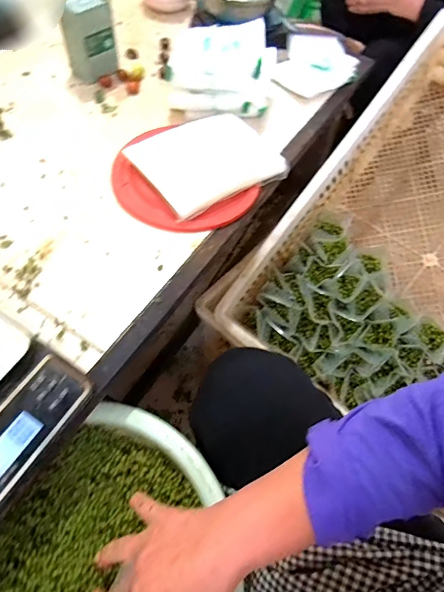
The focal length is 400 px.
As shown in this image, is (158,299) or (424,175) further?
(424,175)

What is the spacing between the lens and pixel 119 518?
447 mm

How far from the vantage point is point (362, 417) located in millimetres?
323

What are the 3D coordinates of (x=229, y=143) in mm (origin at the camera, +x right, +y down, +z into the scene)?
(13, -247, 641)

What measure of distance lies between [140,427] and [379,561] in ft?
0.95

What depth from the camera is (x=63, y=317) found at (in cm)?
49.0

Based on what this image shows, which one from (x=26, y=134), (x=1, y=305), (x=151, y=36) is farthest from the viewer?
(x=151, y=36)

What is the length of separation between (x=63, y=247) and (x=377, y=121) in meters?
0.56

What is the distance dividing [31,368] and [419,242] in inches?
26.81

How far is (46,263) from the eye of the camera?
1.737 feet

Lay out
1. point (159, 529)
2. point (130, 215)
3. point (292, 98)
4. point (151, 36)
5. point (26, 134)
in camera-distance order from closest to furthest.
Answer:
point (159, 529) < point (130, 215) < point (26, 134) < point (292, 98) < point (151, 36)

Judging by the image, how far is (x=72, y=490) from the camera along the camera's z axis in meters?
0.47

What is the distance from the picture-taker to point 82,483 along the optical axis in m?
0.47

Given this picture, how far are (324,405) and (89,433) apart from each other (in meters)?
0.30

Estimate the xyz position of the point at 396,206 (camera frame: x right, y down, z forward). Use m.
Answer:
(0.337, -0.173, 0.767)

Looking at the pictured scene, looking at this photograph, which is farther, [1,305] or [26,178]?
[26,178]

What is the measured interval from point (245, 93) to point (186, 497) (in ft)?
2.03

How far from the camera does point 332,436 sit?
321 mm

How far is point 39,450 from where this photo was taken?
403 millimetres

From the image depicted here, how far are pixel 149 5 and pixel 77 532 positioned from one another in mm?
1028

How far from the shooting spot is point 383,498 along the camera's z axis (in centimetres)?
29.2

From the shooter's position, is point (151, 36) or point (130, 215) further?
point (151, 36)

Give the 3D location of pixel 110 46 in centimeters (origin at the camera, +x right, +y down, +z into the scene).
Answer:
(-20.3, -45.5, 72.5)
